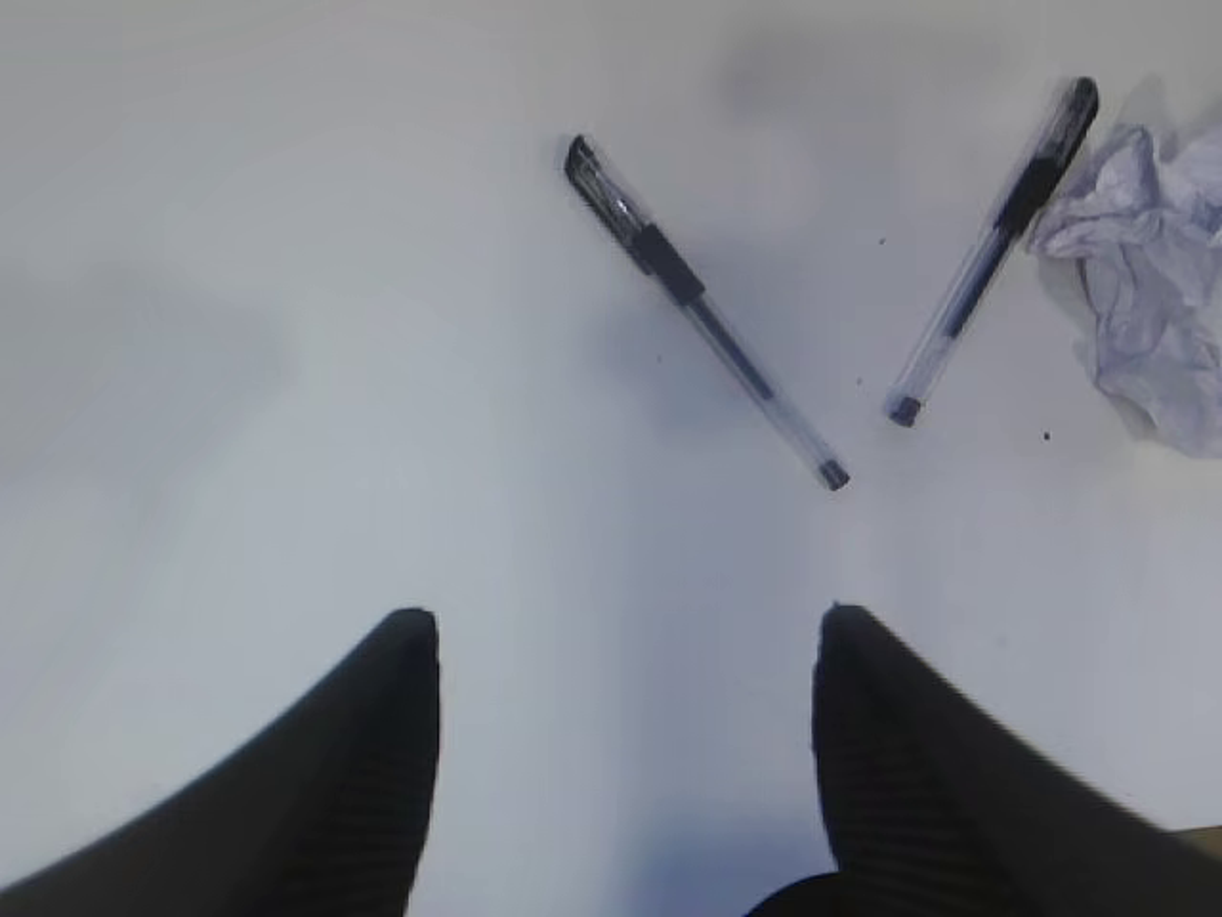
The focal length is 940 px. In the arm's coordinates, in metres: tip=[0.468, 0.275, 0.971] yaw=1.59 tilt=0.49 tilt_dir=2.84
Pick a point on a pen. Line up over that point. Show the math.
Pen: pixel (600, 190)
Going straight down, the gripper lands at: (523, 573)
Gap right in the picture ≈ 0.025 m
Gap up in the picture ≈ 0.132 m
Picture right, in the arm's axes = (cos(yaw), sin(yaw)) = (cos(1.59), sin(1.59)) = (-0.019, 1.000)
Picture up, in the arm's axes = (-sin(yaw), cos(yaw)) = (-1.000, -0.019)
Move = gap right * picture right + gap up * picture up = 0.025 * (-0.019, 1.000) + 0.132 * (-1.000, -0.019) = (-0.132, 0.022) m
Target = tip + move = (0.468, 0.275) + (-0.132, 0.022) = (0.336, 0.297) m
Distance to move = sqrt((-0.132)^2 + 0.022^2) = 0.134 m
Lined up before the move (within 0.02 m)? 0.134 >= 0.02, so no
